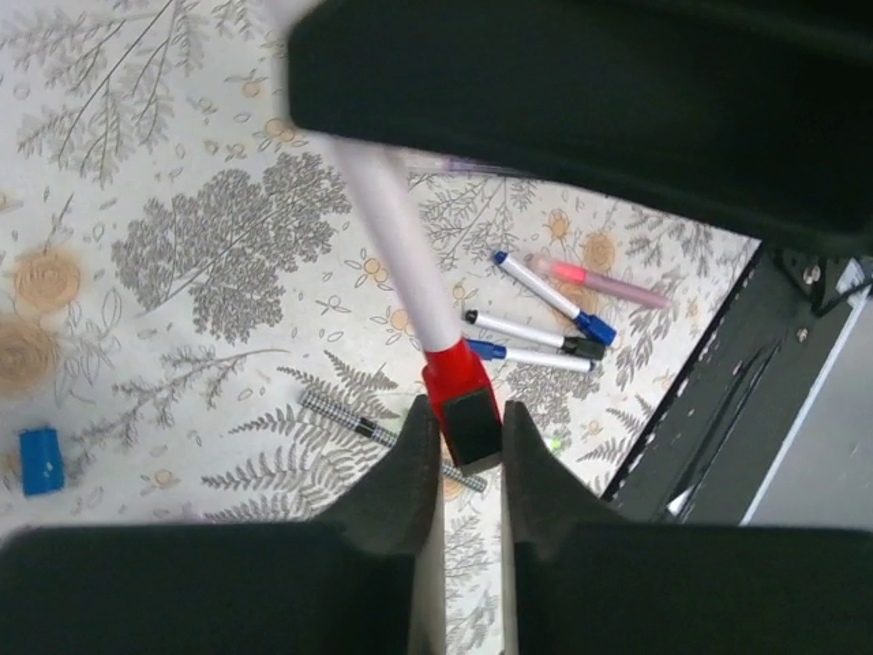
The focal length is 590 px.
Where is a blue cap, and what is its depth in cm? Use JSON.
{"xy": [44, 478], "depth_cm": 27.8}
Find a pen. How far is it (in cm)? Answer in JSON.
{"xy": [594, 328], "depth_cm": 41.1}
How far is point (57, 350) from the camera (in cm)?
29.2
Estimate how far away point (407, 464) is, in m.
0.097
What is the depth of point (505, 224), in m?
0.396
